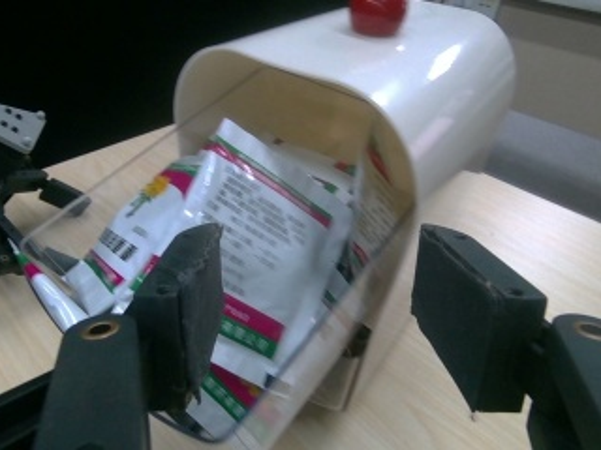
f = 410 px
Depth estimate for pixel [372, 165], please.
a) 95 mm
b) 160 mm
b) 160 mm
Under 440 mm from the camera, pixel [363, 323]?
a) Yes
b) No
a) Yes
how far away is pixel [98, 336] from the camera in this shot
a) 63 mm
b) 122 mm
a) 63 mm
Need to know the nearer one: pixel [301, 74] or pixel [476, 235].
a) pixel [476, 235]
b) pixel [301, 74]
b) pixel [301, 74]
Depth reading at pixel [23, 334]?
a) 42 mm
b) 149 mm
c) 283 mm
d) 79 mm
c) 283 mm
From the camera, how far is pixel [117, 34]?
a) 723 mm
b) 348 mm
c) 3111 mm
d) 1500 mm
a) 723 mm
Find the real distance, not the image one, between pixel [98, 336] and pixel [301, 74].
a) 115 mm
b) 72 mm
a) 115 mm
